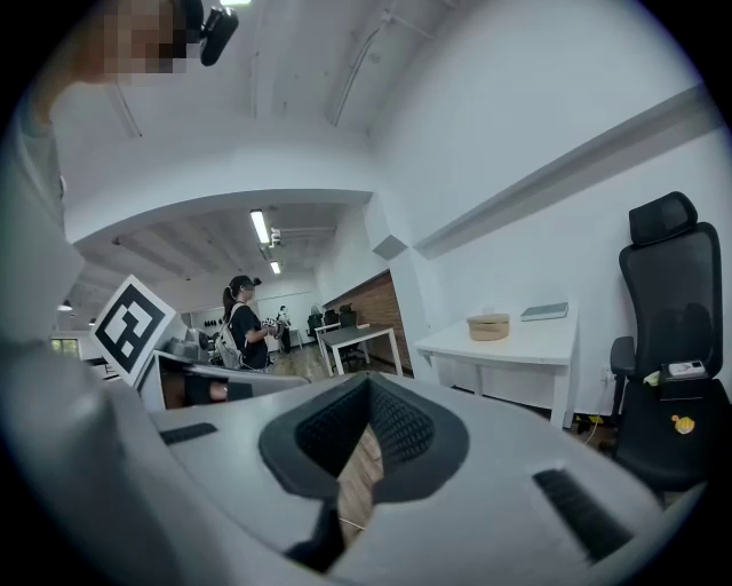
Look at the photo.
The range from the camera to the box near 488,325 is 67 cm.
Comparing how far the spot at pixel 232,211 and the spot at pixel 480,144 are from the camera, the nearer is the spot at pixel 480,144.
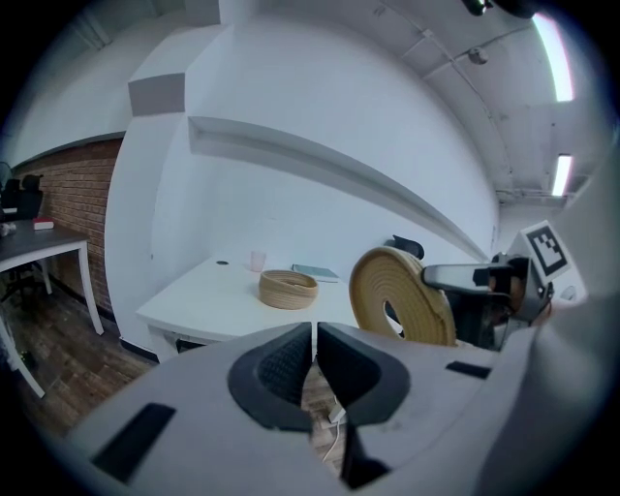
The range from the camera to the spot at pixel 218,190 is 70 cm.
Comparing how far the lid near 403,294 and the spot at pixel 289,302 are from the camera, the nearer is the lid near 403,294.
